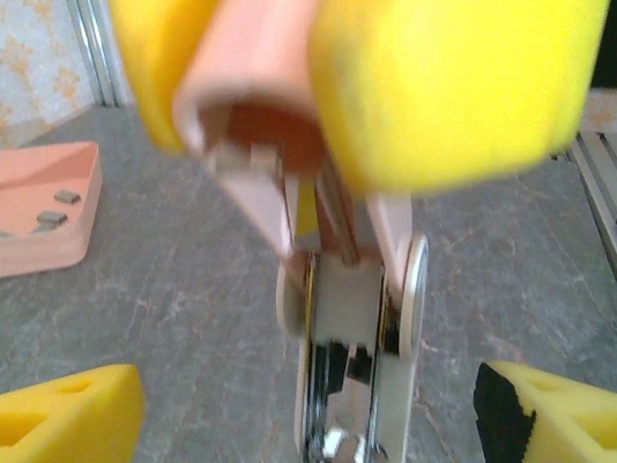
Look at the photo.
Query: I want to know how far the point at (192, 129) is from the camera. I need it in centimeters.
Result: 4.8 centimeters
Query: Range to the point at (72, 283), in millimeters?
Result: 381 millimeters
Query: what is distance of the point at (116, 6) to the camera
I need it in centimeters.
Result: 4.7 centimeters
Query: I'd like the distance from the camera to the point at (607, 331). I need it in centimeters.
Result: 33.1 centimeters
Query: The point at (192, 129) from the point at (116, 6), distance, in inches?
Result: 0.6 inches
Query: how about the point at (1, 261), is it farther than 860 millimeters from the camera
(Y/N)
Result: N
